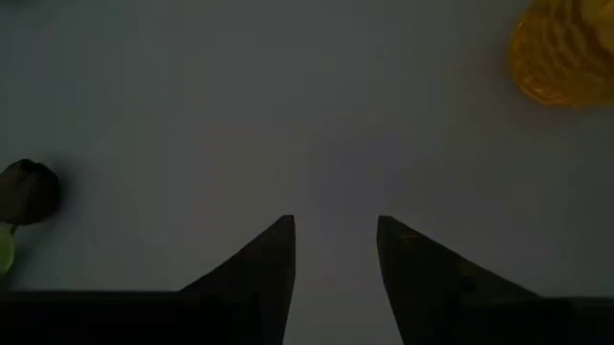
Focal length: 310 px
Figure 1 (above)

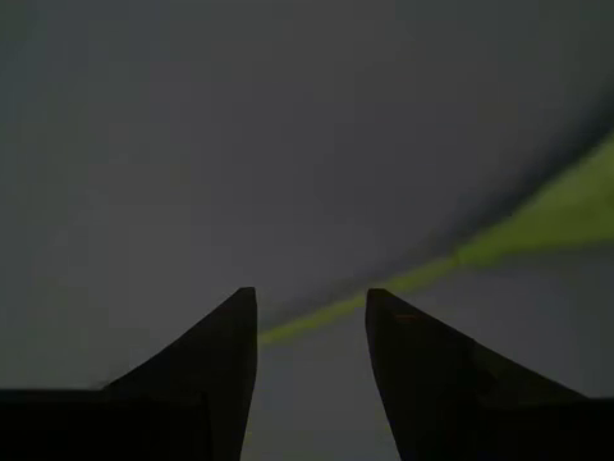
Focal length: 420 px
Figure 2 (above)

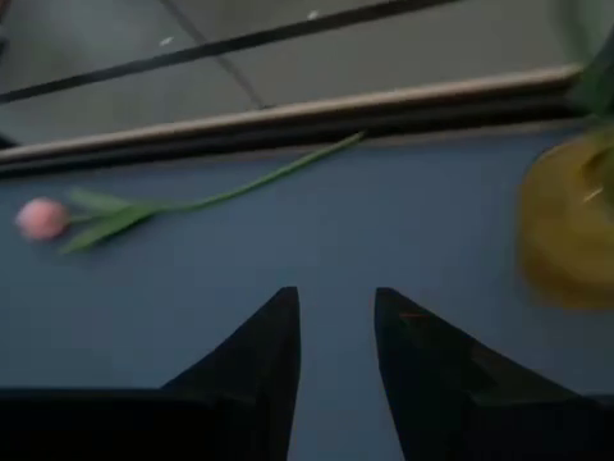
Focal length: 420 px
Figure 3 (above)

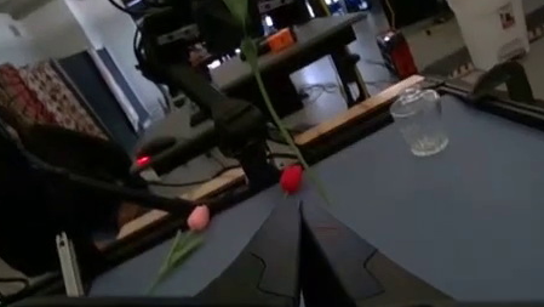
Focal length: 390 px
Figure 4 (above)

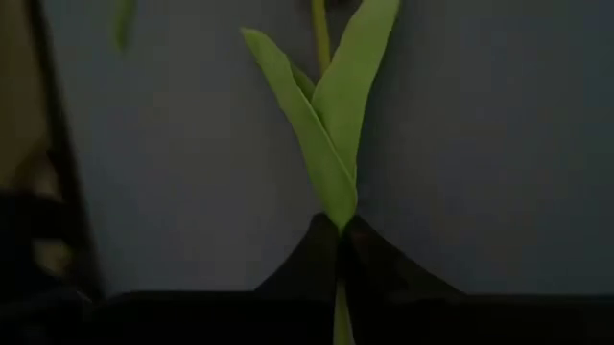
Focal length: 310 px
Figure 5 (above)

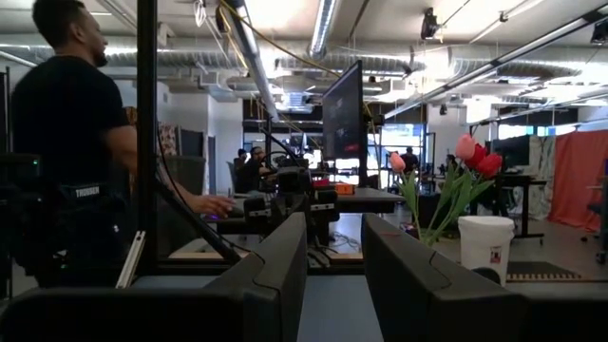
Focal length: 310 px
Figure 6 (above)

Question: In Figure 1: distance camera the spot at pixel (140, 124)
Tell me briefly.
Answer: The camera is 215 millimetres from the spot at pixel (140, 124).

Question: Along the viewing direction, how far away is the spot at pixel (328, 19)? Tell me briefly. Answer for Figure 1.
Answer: Maybe 180 millimetres.

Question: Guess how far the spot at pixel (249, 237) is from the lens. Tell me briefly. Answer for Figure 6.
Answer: It's about 1132 millimetres away.

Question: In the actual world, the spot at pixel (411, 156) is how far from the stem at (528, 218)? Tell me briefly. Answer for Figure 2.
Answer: Close to 46 millimetres.

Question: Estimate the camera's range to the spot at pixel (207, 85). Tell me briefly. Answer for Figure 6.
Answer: Somewhere near 5572 millimetres.

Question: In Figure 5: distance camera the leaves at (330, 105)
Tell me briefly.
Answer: Maybe 109 millimetres.

